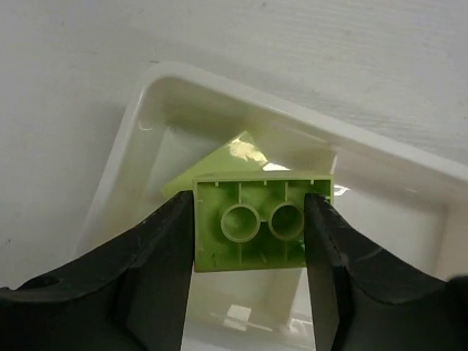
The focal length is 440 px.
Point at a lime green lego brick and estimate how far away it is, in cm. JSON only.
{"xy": [250, 221], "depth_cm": 14.6}
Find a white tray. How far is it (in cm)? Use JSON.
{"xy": [133, 143], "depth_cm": 17.1}
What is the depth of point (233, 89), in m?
0.17
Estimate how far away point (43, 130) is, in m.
0.21
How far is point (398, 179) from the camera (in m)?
0.22
